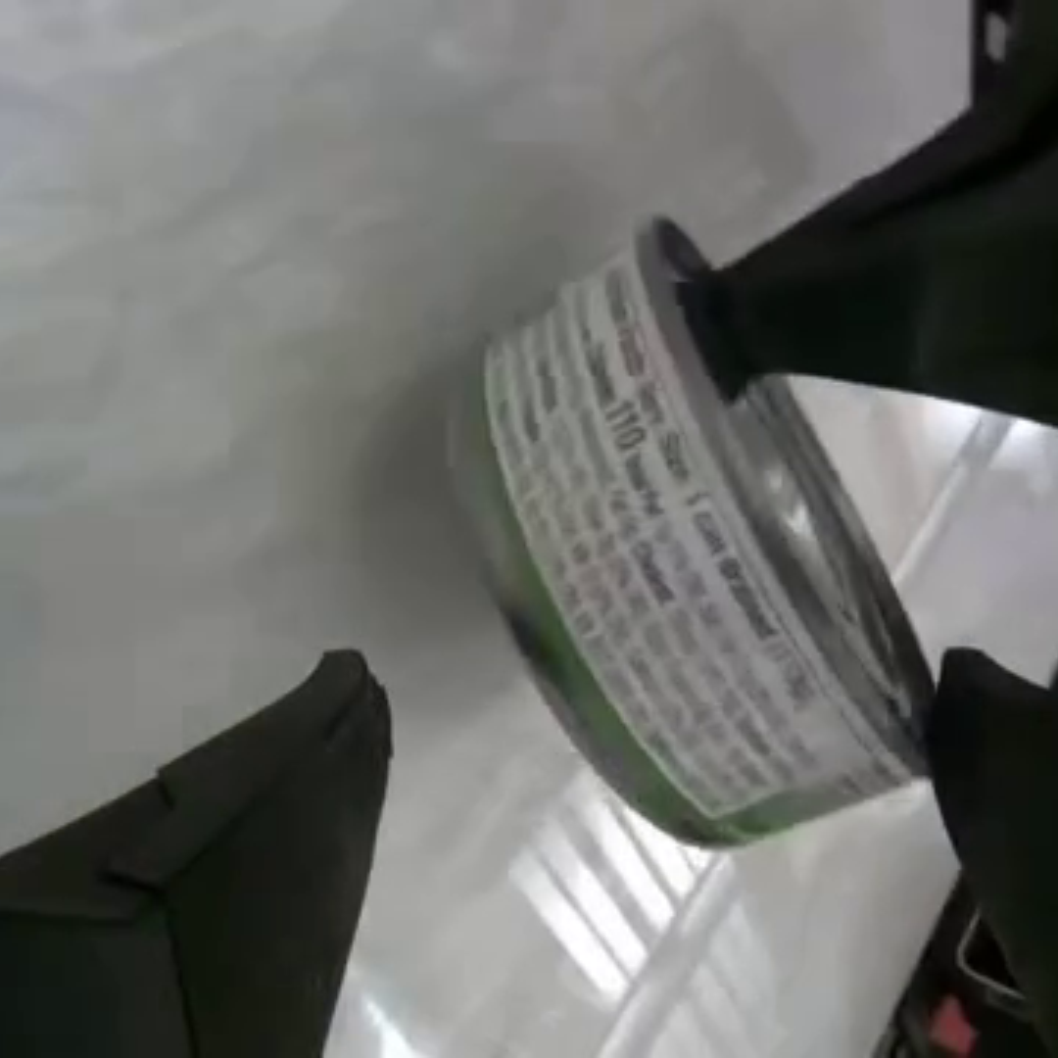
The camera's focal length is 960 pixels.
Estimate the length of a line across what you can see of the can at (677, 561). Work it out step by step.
Real span ≈ 7.3 cm
Endpoints: (543, 307), (812, 817)
Span in pixels = sqrt((812 - 543)^2 + (817 - 307)^2) = 577 px
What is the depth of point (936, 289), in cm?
13.8
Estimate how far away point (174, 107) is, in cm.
11.6
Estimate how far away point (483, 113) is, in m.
0.150
